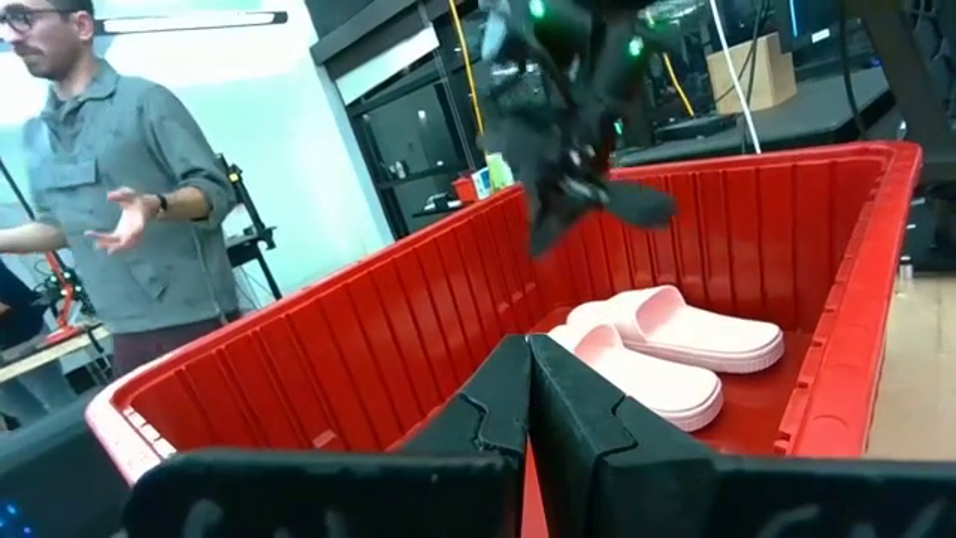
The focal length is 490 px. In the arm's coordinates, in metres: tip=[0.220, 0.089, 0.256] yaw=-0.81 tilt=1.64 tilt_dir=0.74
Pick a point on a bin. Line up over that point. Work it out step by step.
Bin: pixel (326, 374)
Going straight down, the gripper lands: below the picture
Offset right in the picture ~ -0.208 m
Offset up in the picture ~ 0.330 m
Picture right, in the arm's axes = (cos(yaw), sin(yaw)) = (cos(-0.81), sin(-0.81)) = (0.689, -0.724)
Picture up, in the arm's axes = (-sin(yaw), cos(yaw)) = (0.724, 0.689)
Move = offset right * picture right + offset up * picture up = -0.208 * (0.689, -0.724) + 0.330 * (0.724, 0.689) = (0.096, 0.378) m
Target = tip + move = (0.220, 0.089) + (0.096, 0.378) = (0.316, 0.467) m
Length of the move = sqrt(0.096**2 + 0.378**2) = 0.390 m
Already lined up (within 0.02 m)? 0.390 >= 0.02, so no
